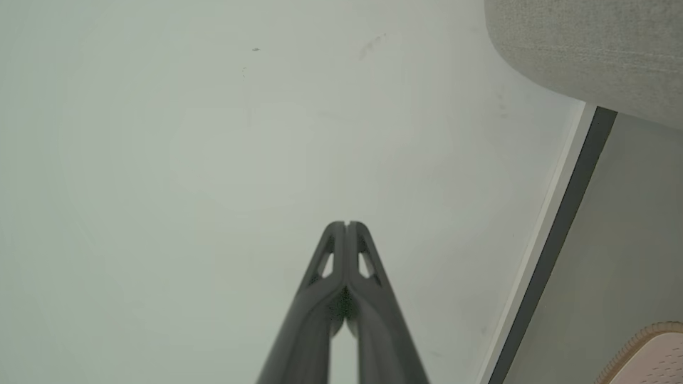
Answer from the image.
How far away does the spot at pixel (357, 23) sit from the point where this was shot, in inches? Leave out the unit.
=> 20
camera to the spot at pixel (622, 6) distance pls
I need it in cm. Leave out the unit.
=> 19
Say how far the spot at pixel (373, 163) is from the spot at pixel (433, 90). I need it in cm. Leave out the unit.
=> 15
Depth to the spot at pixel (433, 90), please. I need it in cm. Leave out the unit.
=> 55
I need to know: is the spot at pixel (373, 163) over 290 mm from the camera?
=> yes
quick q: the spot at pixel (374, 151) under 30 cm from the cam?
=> no
